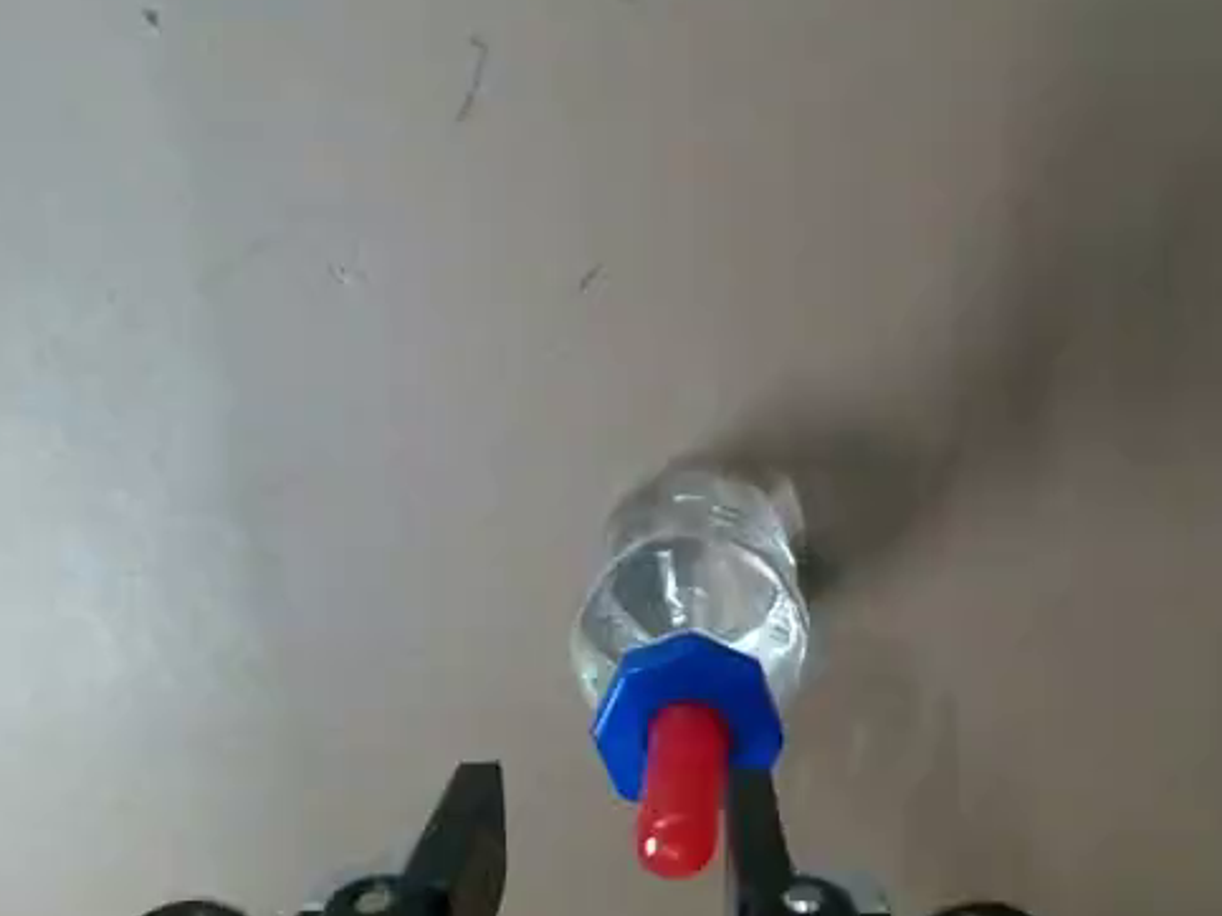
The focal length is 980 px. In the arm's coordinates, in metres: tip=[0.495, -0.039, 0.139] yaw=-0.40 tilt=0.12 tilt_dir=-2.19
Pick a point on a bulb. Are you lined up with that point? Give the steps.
Bulb: at (679, 785)
Spot straight below the gripper: (630, 724)
Gap right in the picture ≈ 0.010 m
Gap up in the picture ≈ -0.001 m
Picture right, in the arm's axes = (cos(yaw), sin(yaw)) = (cos(-0.40), sin(-0.40)) = (0.921, -0.389)
Picture up, in the arm's axes = (-sin(yaw), cos(yaw)) = (0.389, 0.921)
Move = gap right * picture right + gap up * picture up = 0.010 * (0.921, -0.389) + (-0.001) * (0.389, 0.921) = (0.009, -0.005) m
Target = tip + move = (0.495, -0.039) + (0.009, -0.005) = (0.504, -0.044) m
Length of the move = sqrt(0.009^2 + (-0.005)^2) = 0.010 m
Lined up (within 0.02 m)? 0.010 < 0.02, so yes
